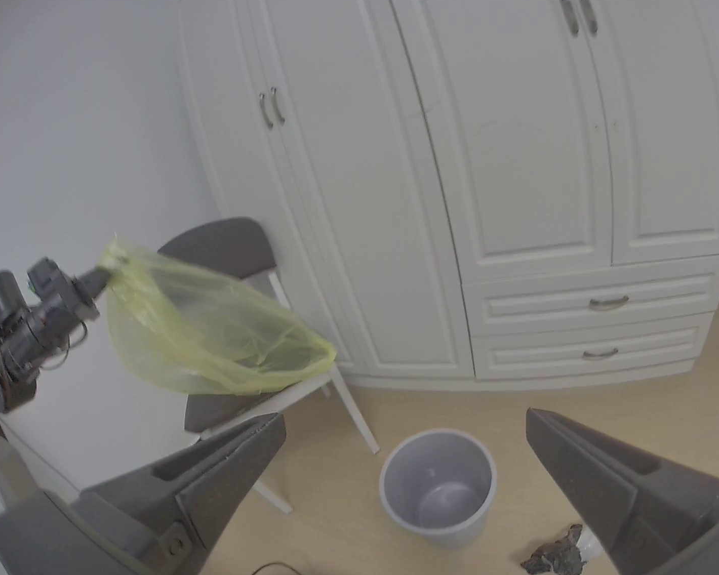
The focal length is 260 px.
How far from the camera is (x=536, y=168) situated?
0.459 meters

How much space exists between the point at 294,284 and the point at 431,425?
0.671m

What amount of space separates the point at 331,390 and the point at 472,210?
3.008 feet

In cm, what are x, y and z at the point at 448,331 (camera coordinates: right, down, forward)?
(26.6, 13.5, 75.5)

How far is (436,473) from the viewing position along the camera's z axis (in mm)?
551

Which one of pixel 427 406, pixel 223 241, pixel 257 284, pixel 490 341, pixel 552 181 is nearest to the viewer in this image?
pixel 552 181

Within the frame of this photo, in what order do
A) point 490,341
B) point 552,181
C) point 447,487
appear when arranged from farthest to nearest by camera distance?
point 490,341 → point 447,487 → point 552,181

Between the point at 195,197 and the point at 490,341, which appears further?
the point at 195,197

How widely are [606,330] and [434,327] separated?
1.677ft

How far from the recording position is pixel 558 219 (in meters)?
0.484

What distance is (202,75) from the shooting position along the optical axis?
69.0 centimetres

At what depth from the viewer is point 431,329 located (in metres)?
0.775

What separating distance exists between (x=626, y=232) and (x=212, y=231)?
113.8 cm

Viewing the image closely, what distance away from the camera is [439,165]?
55.2 cm

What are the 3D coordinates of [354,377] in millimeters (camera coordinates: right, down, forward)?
(-25, 370, 1053)

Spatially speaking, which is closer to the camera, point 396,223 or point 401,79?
point 401,79

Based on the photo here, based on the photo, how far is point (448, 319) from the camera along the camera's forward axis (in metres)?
0.732

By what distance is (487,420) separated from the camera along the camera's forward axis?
0.714 metres

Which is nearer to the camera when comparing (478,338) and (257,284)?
(478,338)

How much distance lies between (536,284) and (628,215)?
28.5 cm

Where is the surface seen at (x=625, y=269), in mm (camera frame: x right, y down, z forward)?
(646, -44, 444)

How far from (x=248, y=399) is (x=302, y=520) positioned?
1.449 ft

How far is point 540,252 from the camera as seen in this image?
537 millimetres
